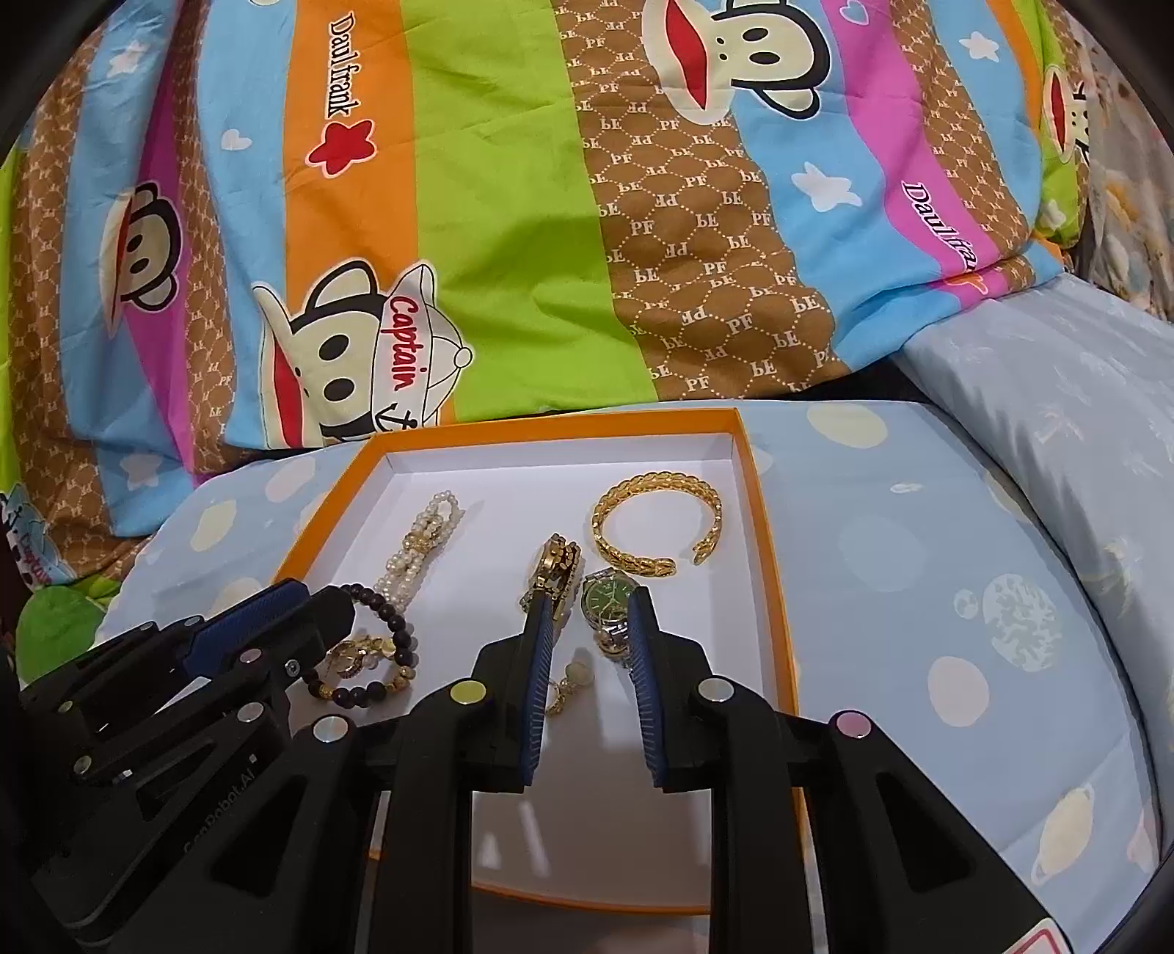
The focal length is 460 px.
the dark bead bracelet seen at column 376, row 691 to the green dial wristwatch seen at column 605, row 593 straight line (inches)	3.9
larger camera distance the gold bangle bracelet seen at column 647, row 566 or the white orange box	gold bangle bracelet
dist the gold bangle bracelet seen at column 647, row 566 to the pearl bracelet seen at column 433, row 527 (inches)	4.1
